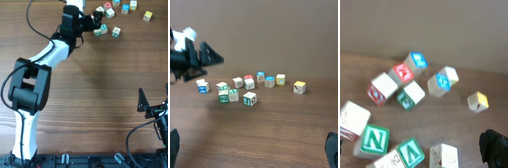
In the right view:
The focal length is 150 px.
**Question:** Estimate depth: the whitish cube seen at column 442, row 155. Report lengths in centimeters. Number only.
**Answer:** 20.9

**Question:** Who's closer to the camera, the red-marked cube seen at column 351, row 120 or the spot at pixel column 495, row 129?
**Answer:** red-marked cube seen at column 351, row 120

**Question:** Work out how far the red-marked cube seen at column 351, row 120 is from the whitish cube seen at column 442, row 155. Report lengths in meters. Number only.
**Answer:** 0.129

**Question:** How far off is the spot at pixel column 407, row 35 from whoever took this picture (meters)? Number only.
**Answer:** 0.260

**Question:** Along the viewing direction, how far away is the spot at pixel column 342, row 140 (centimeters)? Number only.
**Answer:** 17.4

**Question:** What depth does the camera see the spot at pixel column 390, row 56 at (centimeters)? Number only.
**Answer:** 29.1

